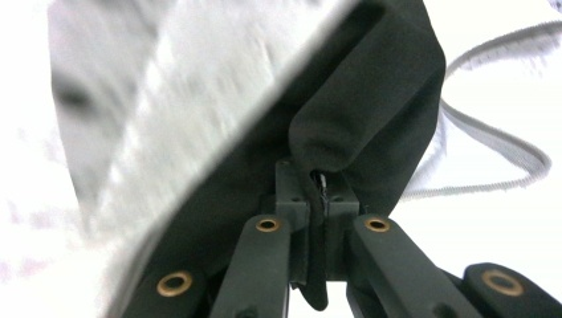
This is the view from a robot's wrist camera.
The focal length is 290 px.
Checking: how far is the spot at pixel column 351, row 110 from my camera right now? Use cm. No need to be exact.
10 cm
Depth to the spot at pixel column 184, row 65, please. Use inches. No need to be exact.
7 in
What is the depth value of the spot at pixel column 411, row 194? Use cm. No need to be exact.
16 cm
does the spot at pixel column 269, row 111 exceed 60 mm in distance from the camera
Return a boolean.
True
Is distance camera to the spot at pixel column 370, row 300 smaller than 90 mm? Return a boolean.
True
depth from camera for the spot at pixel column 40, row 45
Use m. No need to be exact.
0.16 m
